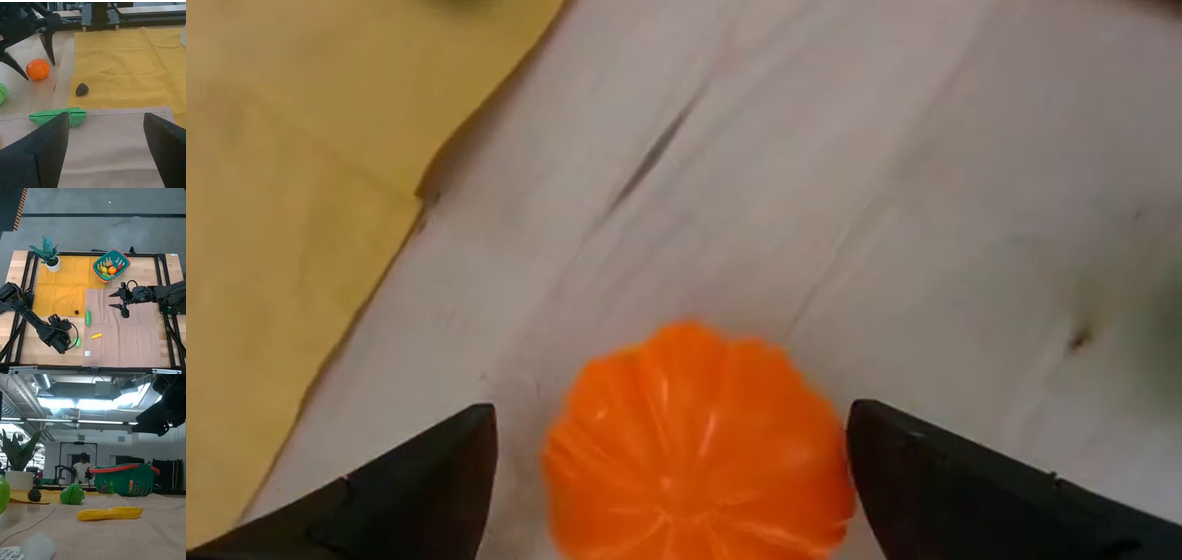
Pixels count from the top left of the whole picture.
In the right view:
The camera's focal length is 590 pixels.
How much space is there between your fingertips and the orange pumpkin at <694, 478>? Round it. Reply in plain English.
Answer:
My estimate: 2 cm.
